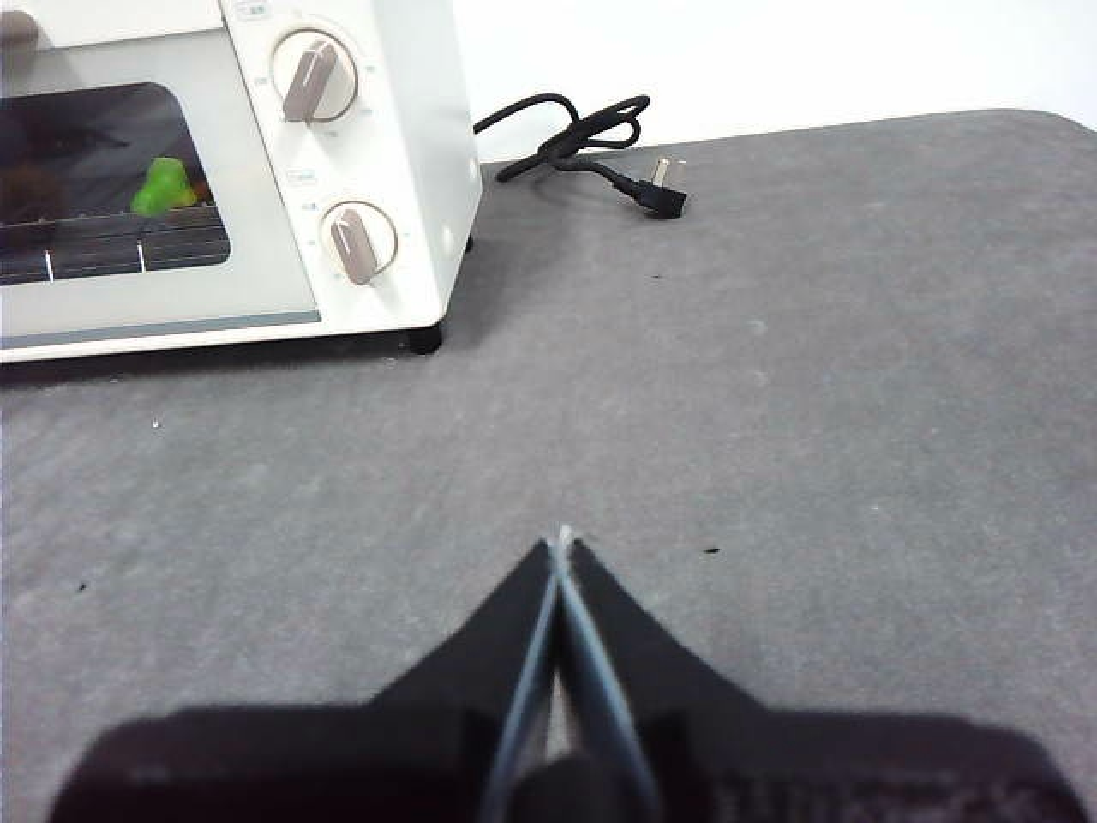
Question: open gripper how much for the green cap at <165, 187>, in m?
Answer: 0.028 m.

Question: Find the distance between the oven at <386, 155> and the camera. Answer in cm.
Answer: 35.3 cm.

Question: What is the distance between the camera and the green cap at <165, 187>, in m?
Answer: 0.377 m.

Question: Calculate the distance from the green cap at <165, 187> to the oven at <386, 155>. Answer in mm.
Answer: 115 mm.

